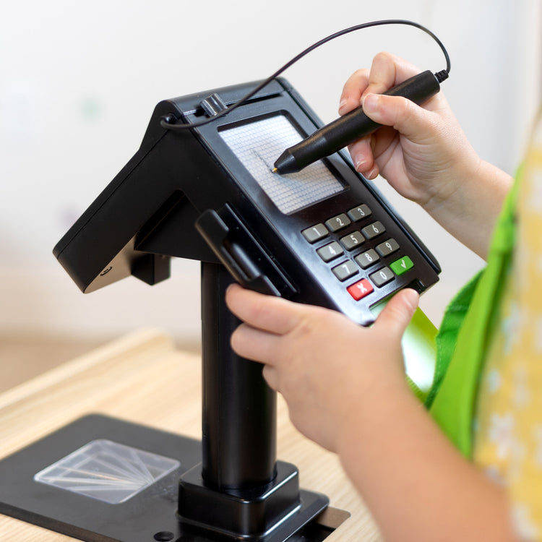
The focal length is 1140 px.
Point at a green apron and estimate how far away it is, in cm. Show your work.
Pixel: (470, 336)
Endpoints: (444, 431), (518, 175)
Apparent size = √((518 − 444)² + (431 − 175)²) = 266 px
Actual size ≈ 11.4 cm
Distance from the camera = focal length × actual size ÷ apparent size = 1140 × 11.4 ÷ 266 = 48.9 cm
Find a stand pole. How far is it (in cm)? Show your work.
Pixel: (232, 398)
Endpoints: (210, 264), (247, 487)
Apparent size = √((247 − 210)² + (487 − 264)²) = 226 px
Actual size ≈ 12.1 cm
Distance from the camera = focal length × actual size ÷ apparent size = 1140 × 12.1 ÷ 226 = 61.0 cm
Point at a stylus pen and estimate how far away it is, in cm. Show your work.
Pixel: (353, 125)
Endpoints: (273, 171), (446, 71)
Apparent size = √((446 − 273)² + (171 − 71)²) = 200 px
Actual size ≈ 10.6 cm
Distance from the camera = focal length × actual size ÷ apparent size = 1140 × 10.6 ÷ 200 = 60.4 cm
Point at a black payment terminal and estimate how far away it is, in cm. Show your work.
Pixel: (248, 209)
Endpoints: (106, 188), (436, 261)
Apparent size = √((436 − 106)² + (261 − 188)²) = 338 px
Actual size ≈ 17.0 cm
Distance from the camera = focal length × actual size ÷ apparent size = 1140 × 17.0 ÷ 338 = 57.3 cm
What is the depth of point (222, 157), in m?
0.553
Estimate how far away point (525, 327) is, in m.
0.438
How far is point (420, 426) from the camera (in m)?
0.480
